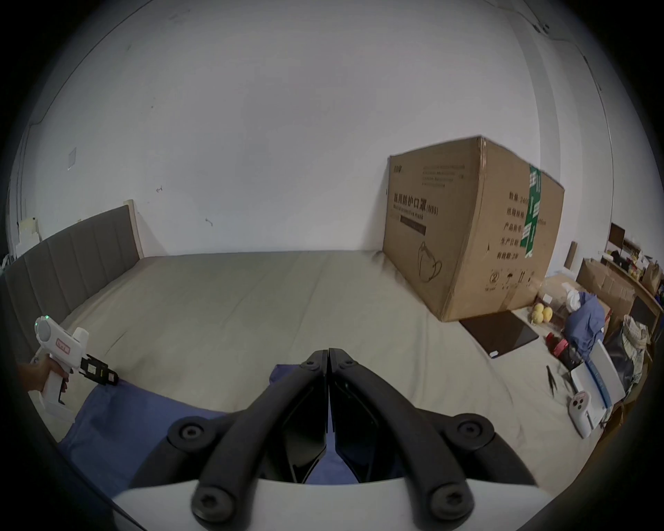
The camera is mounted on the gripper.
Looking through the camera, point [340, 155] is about 821mm away.
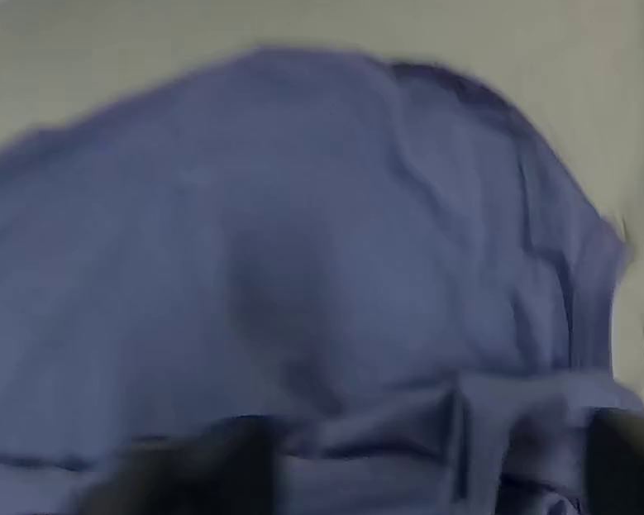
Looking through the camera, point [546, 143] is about 216mm away.
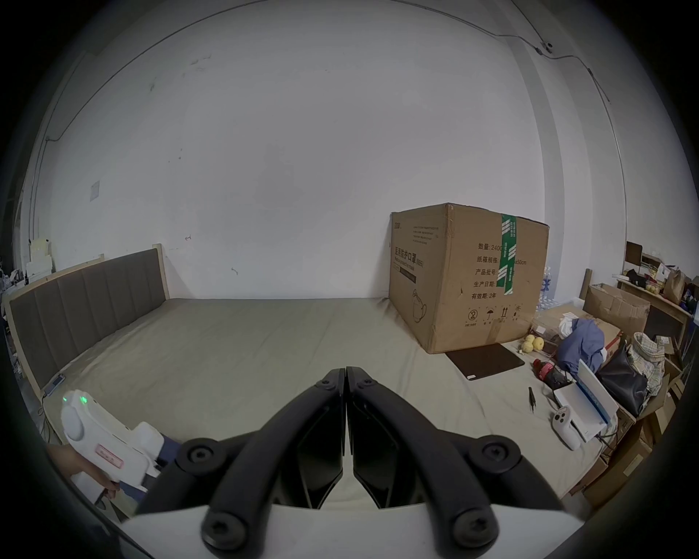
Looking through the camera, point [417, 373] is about 558mm away.
